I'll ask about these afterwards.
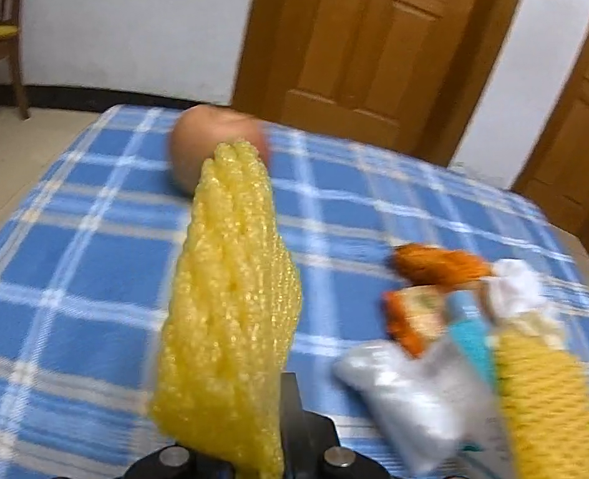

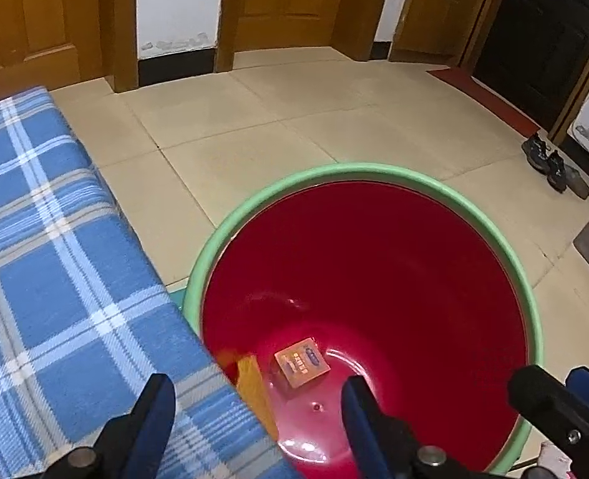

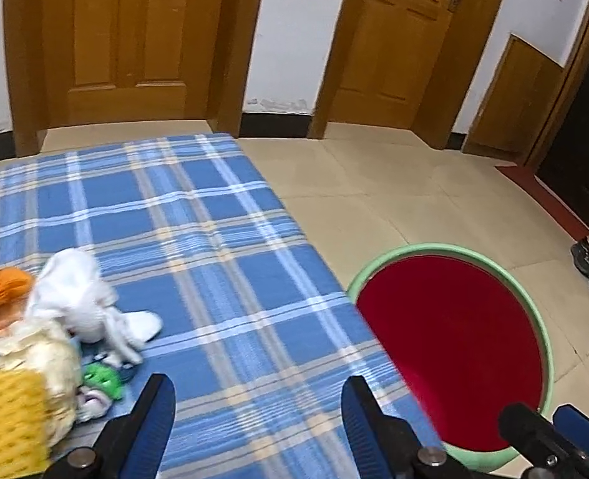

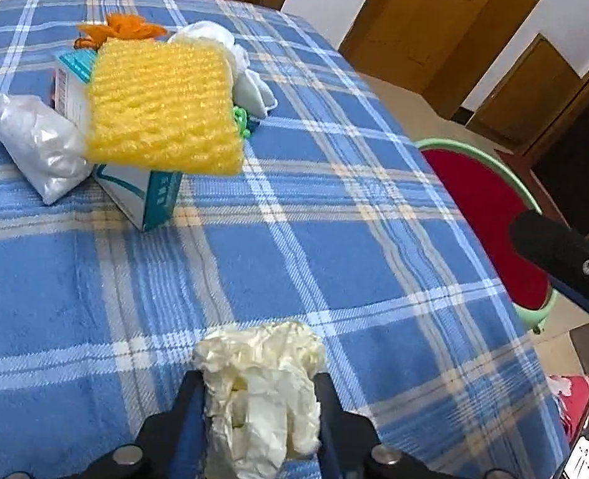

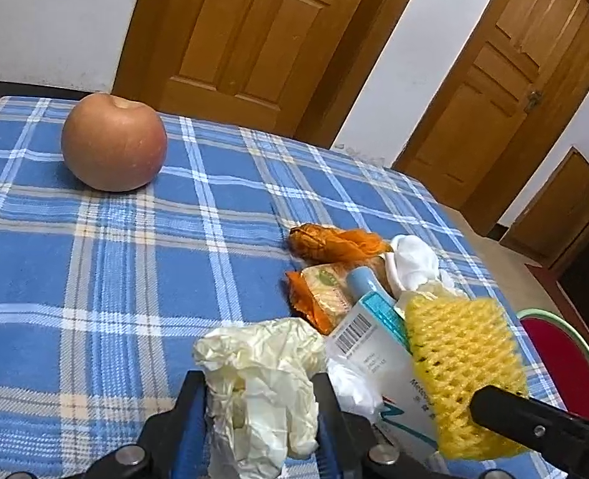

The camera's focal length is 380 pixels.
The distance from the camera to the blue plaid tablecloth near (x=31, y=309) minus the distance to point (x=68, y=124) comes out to -5.4 cm.
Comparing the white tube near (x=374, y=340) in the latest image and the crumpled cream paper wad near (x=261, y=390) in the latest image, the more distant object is the white tube.
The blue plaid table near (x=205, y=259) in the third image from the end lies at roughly 29.6 cm from the camera.
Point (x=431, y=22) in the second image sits 211.2 cm from the camera.
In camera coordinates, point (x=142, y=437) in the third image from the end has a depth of 8.2 cm.
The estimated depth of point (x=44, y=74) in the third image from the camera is 131.0 cm.
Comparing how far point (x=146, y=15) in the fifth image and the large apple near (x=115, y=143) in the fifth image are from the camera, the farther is point (x=146, y=15) in the fifth image.
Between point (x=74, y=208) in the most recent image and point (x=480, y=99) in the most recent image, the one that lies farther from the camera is point (x=480, y=99) in the most recent image.
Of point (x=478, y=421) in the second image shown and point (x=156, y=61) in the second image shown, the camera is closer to point (x=478, y=421) in the second image shown.
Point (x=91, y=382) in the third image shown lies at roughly 18.0 cm from the camera.
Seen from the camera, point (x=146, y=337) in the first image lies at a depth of 17.8 cm.
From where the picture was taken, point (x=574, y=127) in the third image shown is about 223.1 cm away.
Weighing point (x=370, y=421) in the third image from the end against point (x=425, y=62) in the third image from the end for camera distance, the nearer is point (x=370, y=421) in the third image from the end.
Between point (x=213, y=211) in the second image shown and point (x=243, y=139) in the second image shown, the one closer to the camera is point (x=213, y=211) in the second image shown.
